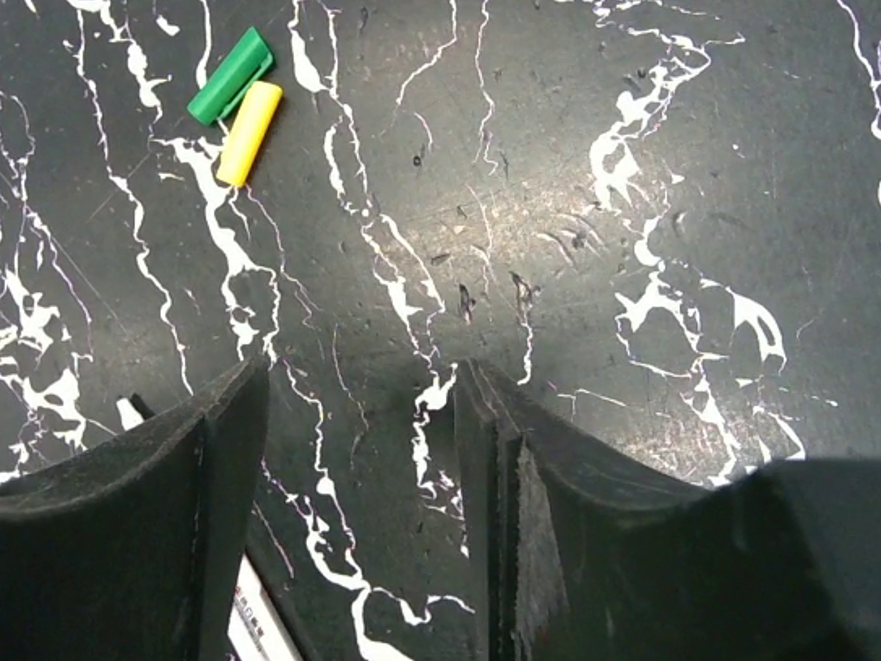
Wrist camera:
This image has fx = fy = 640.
| sideways alignment to the green cap seen at column 249, row 60 (cm) | 5 to the left |
| the yellow cap seen at column 258, row 106 left/right from fingers (cm) | 4 to the left |
| the green cap seen at column 249, row 60 forward offset from the fingertips along the gripper's pointing direction (cm) | 15 |
